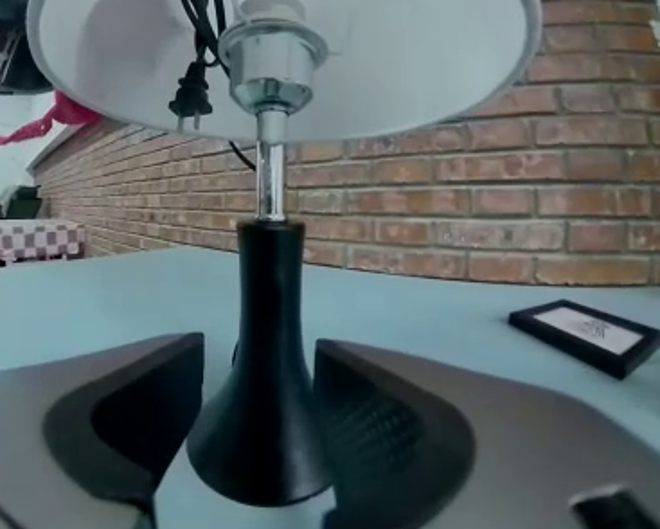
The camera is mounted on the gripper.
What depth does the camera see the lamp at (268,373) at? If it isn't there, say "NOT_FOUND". Estimated at 93 millimeters.
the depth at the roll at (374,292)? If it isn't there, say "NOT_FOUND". NOT_FOUND
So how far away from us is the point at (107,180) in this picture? The point at (107,180) sits about 1068 millimeters away.
